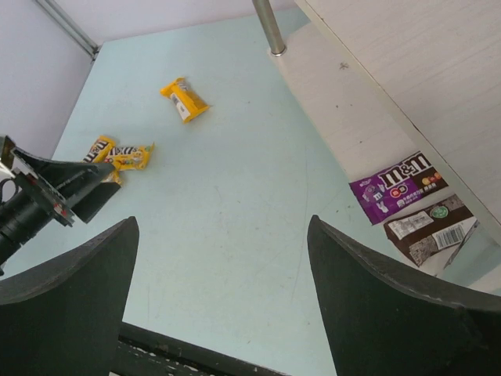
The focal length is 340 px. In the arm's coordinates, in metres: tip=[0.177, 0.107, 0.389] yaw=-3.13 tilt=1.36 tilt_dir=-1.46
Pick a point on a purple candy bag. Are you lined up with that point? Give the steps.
Purple candy bag: at (409, 180)
Going straight down, the gripper lands at: (334, 310)
Offset right in the image ≈ 0.121 m
Offset up in the image ≈ 0.141 m
Image right, in the arm's axes = (cos(yaw), sin(yaw)) = (cos(-3.13), sin(-3.13)) = (-1.000, -0.012)
Image up, in the arm's axes = (-sin(yaw), cos(yaw)) = (0.012, -1.000)
Move = offset right * image right + offset up * image up = 0.121 * (-1.000, -0.012) + 0.141 * (0.012, -1.000) = (-0.119, -0.142) m
Goal = tip + move = (0.177, 0.107) + (-0.119, -0.142) = (0.058, -0.035) m
Length of the move = sqrt((-0.119)^2 + (-0.142)^2) = 0.185 m
Lined up (within 0.02 m)? 0.185 >= 0.02, so no
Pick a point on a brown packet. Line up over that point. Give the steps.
Brown packet: at (423, 233)
Going straight down, the gripper lands at: (334, 310)
Offset right in the image ≈ 0.121 m
Offset up in the image ≈ 0.072 m
Image right, in the arm's axes = (cos(yaw), sin(yaw)) = (cos(-3.13), sin(-3.13)) = (-1.000, -0.012)
Image up, in the arm's axes = (-sin(yaw), cos(yaw)) = (0.012, -1.000)
Move = offset right * image right + offset up * image up = 0.121 * (-1.000, -0.012) + 0.072 * (0.012, -1.000) = (-0.120, -0.073) m
Goal = tip + move = (0.177, 0.107) + (-0.120, -0.073) = (0.057, 0.034) m
Length of the move = sqrt((-0.120)^2 + (-0.073)^2) = 0.140 m
Already lined up (within 0.02 m)? 0.140 >= 0.02, so no
